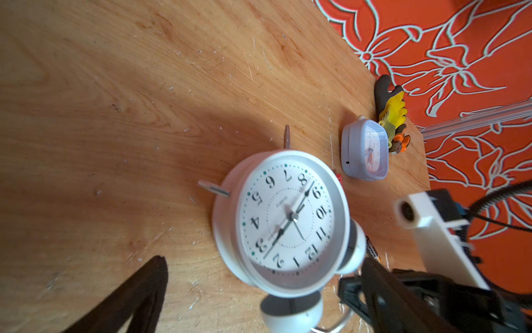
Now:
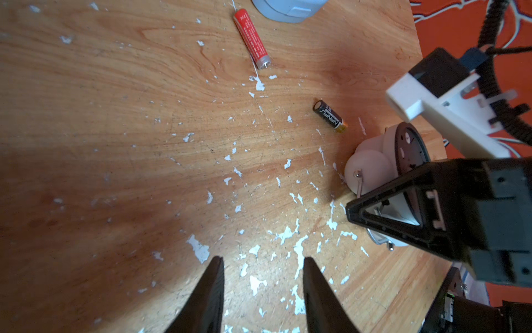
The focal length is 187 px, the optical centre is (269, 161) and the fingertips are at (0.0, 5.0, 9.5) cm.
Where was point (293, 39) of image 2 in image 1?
[355, 188]
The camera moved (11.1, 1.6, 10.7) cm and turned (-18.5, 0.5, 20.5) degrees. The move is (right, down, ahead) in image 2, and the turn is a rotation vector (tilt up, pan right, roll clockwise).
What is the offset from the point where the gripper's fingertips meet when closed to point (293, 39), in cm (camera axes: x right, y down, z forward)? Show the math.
Same point in image 1: (355, 188)
Lens distortion: small, but non-square pixels can throw off triangulation
Estimated depth ≈ 21.5 cm
Right of the camera ≈ 2.8 cm
Down from the camera ≈ -13.1 cm
Offset = (right, down, depth) - fingertips = (2.8, -13.1, 21.5) - (0.0, 5.0, 9.5) = (2.8, -18.1, 12.0) cm
Between the fingers? no
